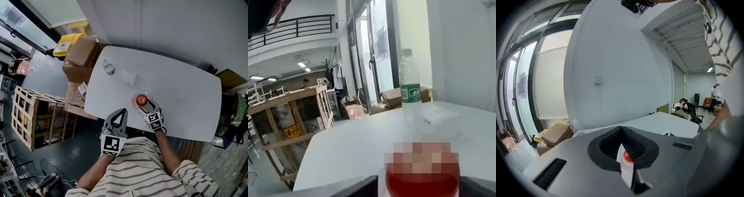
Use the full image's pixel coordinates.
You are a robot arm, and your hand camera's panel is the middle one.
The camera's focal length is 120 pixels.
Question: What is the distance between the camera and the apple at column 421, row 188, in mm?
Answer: 62 millimeters

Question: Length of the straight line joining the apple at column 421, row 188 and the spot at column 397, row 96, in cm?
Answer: 59.1 centimeters

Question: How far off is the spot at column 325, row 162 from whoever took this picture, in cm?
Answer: 25.7 centimeters

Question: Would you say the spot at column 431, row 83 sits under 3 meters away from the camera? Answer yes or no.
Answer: yes

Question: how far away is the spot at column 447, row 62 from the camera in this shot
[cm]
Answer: 54.0 centimeters

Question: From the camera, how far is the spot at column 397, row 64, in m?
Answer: 1.601 meters

